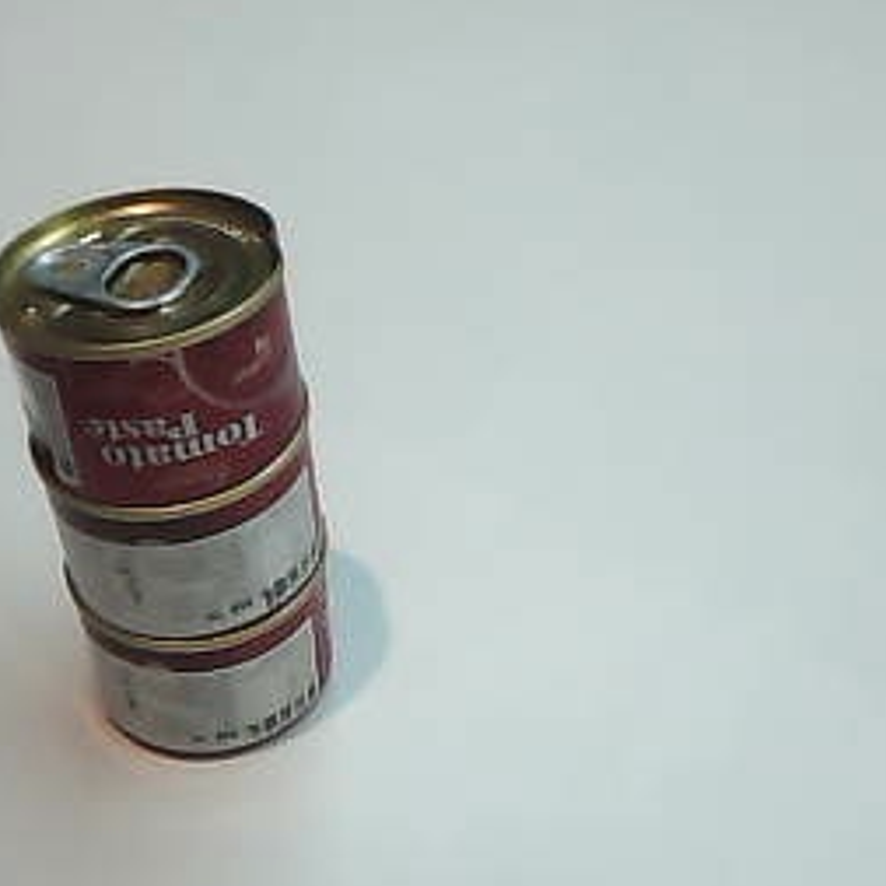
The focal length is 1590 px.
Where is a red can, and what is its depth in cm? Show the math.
Pixel: (141, 302)
Edges: (19, 371), (289, 326)
Apparent span = √((289 − 19)² + (371 − 326)²) = 274 px
True span ≈ 4.8 cm
Distance from the camera = focal length × true span / apparent span = 1590 × 4.8 / 274 = 27.9 cm
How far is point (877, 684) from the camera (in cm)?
34.6
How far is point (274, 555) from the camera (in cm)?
30.7
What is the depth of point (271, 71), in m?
0.567
